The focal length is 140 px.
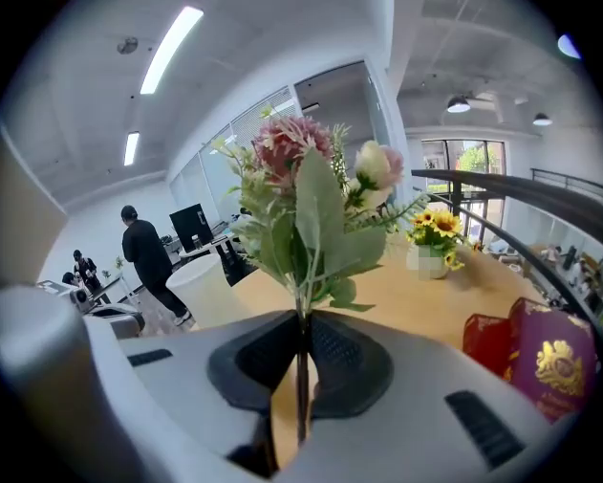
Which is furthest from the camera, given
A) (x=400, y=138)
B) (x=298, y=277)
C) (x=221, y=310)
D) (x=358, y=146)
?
(x=358, y=146)

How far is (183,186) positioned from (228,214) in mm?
1899

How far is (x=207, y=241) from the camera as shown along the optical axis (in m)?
1.546

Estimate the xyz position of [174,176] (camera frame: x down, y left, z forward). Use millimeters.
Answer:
(-1739, 3405, 2941)

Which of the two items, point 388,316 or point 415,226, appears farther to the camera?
point 415,226

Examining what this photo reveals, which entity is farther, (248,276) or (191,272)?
(248,276)

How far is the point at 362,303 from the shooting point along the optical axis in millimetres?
316

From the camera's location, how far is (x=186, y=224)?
1.370 m

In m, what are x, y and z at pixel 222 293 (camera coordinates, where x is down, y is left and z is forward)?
(0.064, 0.099, 0.161)

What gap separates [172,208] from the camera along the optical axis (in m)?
3.480

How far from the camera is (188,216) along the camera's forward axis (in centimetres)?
137.3

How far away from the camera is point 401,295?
0.295 metres

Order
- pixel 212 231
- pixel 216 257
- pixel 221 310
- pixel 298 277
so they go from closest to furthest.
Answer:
pixel 298 277, pixel 221 310, pixel 216 257, pixel 212 231

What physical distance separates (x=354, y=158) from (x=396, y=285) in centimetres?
413.9

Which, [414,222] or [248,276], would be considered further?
[248,276]

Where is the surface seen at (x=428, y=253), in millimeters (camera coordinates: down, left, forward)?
(31, -316, 290)

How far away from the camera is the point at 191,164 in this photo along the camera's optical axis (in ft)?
8.037

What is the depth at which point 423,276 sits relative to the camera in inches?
12.39

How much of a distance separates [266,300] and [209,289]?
0.300 metres

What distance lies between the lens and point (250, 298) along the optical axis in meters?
0.443

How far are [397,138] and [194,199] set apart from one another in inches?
153.73

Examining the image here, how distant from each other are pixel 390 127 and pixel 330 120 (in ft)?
9.895

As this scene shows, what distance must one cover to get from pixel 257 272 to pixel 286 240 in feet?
1.786
